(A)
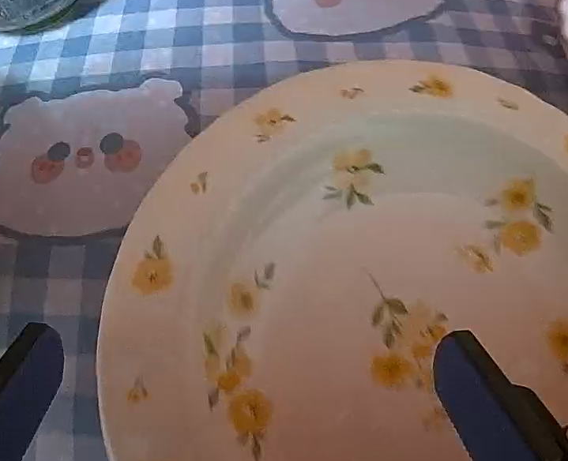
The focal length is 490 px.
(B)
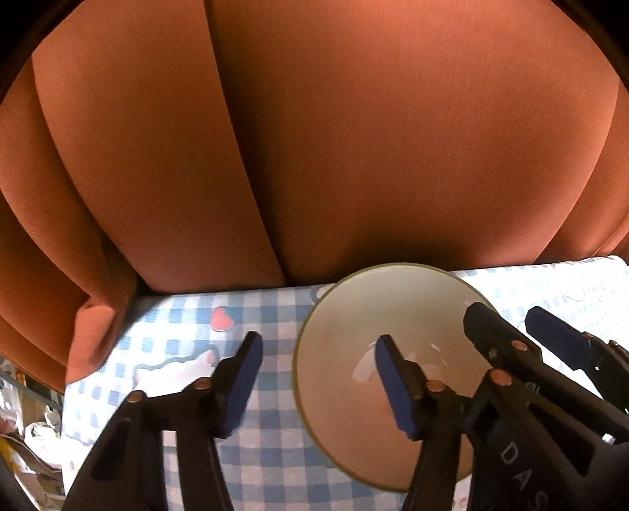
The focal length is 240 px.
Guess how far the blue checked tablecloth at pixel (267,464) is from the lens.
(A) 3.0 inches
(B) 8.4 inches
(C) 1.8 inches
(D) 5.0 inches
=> (D) 5.0 inches
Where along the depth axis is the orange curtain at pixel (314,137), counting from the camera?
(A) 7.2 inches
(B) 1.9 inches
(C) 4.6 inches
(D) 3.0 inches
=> (C) 4.6 inches
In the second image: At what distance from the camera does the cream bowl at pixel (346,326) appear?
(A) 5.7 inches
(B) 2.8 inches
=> (A) 5.7 inches
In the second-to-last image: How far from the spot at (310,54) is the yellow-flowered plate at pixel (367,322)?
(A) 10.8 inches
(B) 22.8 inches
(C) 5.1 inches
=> (C) 5.1 inches
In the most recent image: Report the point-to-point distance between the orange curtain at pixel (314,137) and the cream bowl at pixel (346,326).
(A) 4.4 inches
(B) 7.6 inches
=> (A) 4.4 inches
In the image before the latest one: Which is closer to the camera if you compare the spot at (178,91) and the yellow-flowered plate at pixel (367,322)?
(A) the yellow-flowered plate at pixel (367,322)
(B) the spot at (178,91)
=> (A) the yellow-flowered plate at pixel (367,322)
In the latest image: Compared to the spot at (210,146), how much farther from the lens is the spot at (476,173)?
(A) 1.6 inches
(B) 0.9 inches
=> (A) 1.6 inches
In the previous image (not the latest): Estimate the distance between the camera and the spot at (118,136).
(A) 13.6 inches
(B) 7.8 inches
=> (B) 7.8 inches
